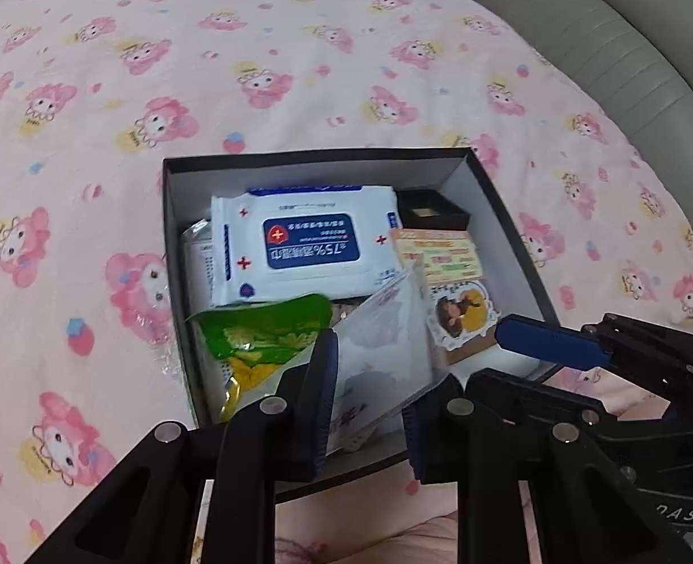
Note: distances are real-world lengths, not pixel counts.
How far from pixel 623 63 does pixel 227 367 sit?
93.3 centimetres

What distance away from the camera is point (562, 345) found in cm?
13.8

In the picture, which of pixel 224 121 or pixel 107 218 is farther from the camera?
pixel 224 121

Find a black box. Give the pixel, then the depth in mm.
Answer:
(309, 160), 268 mm

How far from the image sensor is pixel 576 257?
1.292 ft

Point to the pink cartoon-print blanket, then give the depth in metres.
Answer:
(195, 52), 0.384 metres

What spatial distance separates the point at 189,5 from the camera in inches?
16.77

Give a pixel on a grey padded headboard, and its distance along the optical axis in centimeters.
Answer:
[620, 52], 47.9 centimeters

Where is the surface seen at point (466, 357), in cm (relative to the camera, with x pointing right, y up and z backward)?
(9.9, -6.5, -27.6)

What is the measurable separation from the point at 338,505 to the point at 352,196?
27.3 cm

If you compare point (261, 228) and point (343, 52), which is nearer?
point (261, 228)

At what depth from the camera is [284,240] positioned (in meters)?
0.27

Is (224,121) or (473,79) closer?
(224,121)

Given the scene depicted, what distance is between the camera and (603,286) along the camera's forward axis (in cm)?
38.0

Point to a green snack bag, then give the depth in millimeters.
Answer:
(258,336), 225 millimeters

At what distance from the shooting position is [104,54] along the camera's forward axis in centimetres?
33.4

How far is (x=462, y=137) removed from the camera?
45.6cm

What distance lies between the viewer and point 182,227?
28.0cm

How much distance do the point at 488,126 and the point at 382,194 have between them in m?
0.30

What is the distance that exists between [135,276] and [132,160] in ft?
0.44

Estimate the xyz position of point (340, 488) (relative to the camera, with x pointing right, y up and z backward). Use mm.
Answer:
(-7, -180, -264)

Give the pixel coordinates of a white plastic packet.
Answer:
(388, 336)
